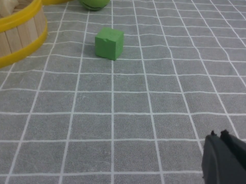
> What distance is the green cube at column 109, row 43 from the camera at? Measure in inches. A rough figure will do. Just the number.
14
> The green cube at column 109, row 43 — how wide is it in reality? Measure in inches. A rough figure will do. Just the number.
2
